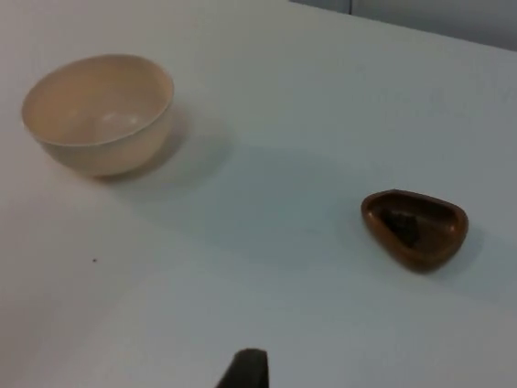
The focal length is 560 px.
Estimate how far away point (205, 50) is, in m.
0.718
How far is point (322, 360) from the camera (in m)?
0.427
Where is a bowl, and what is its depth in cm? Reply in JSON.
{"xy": [98, 110], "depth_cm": 61.0}
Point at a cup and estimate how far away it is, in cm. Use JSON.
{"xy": [415, 227], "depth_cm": 49.9}
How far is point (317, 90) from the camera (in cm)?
65.5
